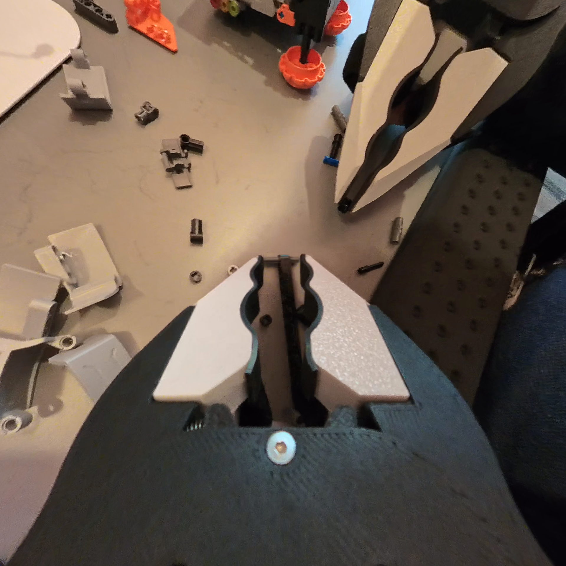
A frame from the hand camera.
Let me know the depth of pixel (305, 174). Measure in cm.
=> 19.8 cm
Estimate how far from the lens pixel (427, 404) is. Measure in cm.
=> 6.1 cm
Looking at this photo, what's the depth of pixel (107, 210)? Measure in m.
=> 0.154 m
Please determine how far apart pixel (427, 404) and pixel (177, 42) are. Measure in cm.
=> 29.0 cm
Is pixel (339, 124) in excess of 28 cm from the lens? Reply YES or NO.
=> NO
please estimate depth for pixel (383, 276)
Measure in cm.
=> 19.2 cm
